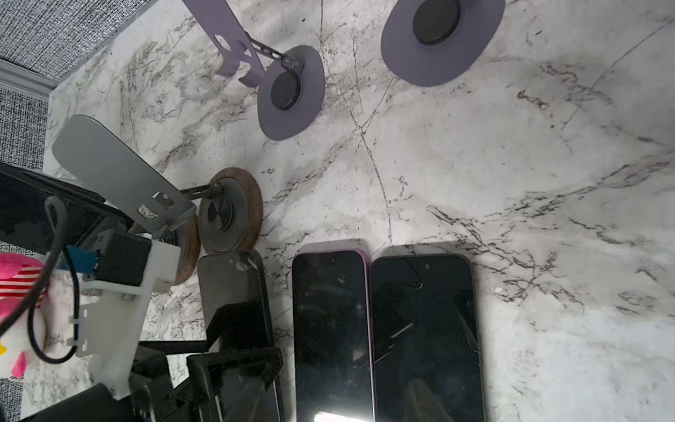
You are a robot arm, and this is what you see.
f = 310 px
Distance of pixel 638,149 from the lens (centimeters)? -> 16.6 centimeters from the camera.
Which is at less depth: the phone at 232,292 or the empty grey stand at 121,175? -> Going with the empty grey stand.
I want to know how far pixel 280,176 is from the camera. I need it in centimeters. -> 29.7 centimeters from the camera.
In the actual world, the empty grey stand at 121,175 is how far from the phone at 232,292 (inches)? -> About 5.1 inches apart.
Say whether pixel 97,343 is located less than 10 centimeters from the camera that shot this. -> no
